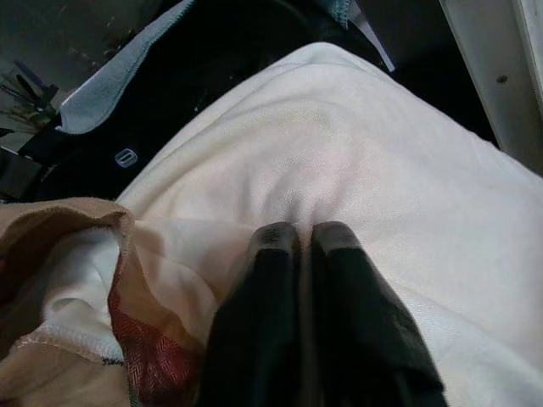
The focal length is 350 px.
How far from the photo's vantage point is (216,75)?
226 mm

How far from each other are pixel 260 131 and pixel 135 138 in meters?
0.204

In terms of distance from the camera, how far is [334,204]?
114 mm

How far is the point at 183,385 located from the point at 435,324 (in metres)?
0.070

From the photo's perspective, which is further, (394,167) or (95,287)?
(394,167)

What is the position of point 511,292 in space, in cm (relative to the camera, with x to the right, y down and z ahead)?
(9.4, 3.6, 13.7)

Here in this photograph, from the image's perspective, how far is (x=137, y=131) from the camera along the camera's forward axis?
29.1 cm

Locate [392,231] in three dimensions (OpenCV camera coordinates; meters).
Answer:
(0.039, 0.010, 0.117)

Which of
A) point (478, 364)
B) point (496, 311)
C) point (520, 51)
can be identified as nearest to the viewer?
point (478, 364)

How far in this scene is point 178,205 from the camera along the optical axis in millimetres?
125

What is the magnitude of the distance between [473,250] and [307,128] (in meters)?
0.082

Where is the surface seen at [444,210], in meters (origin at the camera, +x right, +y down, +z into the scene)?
(0.067, 0.003, 0.137)

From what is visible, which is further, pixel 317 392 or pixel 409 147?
pixel 409 147

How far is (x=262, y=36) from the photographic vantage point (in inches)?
7.95

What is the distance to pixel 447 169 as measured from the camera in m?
0.156

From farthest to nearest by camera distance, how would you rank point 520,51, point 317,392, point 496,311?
point 520,51 → point 496,311 → point 317,392

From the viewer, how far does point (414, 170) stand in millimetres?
140

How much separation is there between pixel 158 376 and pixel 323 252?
0.156ft

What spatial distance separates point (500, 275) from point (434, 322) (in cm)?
6.1

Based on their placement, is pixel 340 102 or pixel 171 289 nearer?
pixel 171 289

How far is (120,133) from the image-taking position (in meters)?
0.300

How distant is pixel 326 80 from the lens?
15.1 centimetres

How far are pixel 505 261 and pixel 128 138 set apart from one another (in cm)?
28.5
